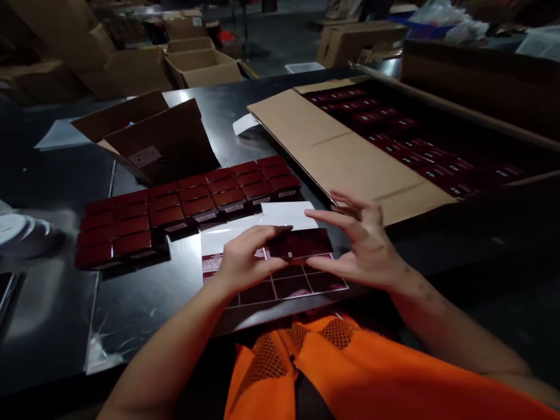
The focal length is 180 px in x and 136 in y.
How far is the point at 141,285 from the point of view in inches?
12.28

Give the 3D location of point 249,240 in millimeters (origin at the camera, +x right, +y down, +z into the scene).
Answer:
(-39, 50, 229)

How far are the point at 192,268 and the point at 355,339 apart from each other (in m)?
0.294

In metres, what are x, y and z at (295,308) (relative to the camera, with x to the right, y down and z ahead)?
(0.023, 0.211, 0.309)

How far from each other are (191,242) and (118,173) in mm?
384

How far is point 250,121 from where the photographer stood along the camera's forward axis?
22.15 inches

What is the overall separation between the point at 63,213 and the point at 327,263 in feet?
2.529

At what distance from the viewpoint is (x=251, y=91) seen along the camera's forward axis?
2.669 feet

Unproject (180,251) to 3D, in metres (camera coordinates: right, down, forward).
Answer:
(-0.201, 0.111, 0.352)

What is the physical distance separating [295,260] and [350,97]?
0.651 m

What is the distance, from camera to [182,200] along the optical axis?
14.02 inches

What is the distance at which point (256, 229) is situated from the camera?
0.791 feet

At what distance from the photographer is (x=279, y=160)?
1.449ft

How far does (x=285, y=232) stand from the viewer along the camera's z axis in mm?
241

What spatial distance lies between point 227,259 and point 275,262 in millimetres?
62

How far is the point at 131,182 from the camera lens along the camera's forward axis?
45.7 cm

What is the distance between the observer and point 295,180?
40.6 cm
